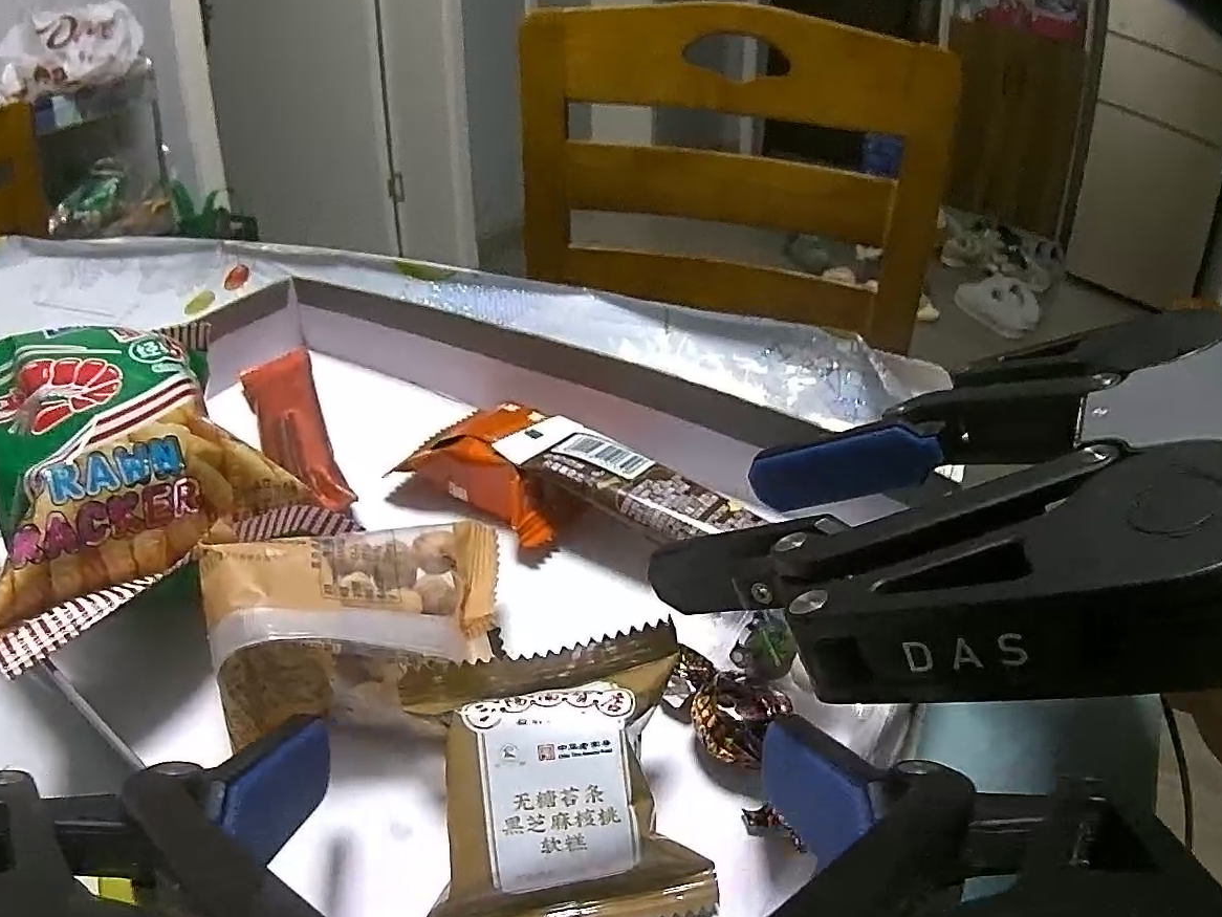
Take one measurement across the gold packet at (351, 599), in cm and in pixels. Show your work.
Actual span ~ 4.4 cm
Edge pixels: (346, 534), (362, 718)
Apparent span = sqrt((362 - 346)**2 + (718 - 534)**2) = 185 px
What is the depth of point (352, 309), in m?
0.32
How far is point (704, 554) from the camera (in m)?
0.17
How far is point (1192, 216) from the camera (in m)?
2.06
